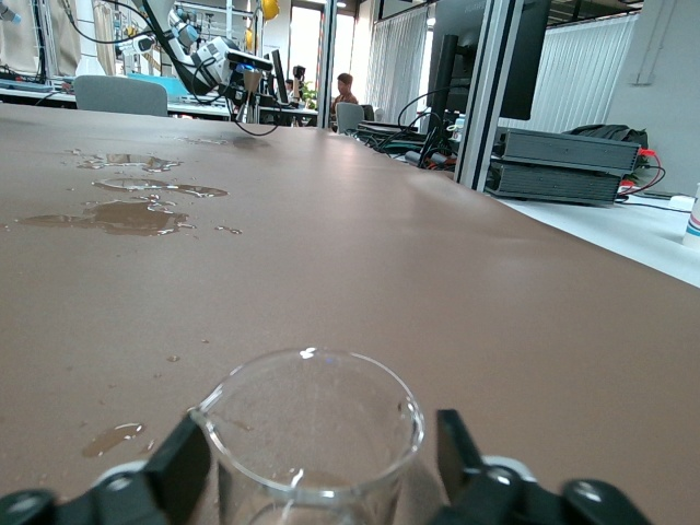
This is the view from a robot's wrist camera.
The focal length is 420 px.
Prompt: Sideways, where's the cup at <314, 429> compared to the fingertips? (in centimetres)
Response: left: 0.4cm

Prompt: Give the up/down error between the gripper's forward axis and the cup at <314, 429>, measured in the wrist camera view. (in centimetres)
Response: down: 0.2cm

